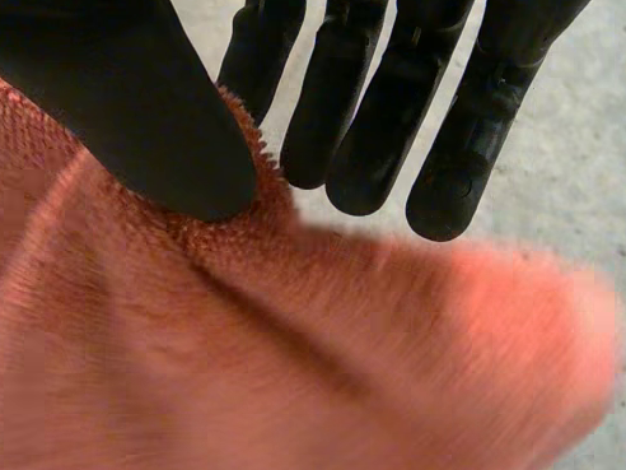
In this picture, how far from the camera is the spot at (496, 212)?
Answer:
about 61.6 cm
depth of the spot at (578, 66)
Answer:
about 66.4 cm
distance camera the spot at (279, 111)
Answer:
about 67.5 cm
Let me know the depth of the spot at (603, 105).
Answer:
about 64.7 cm
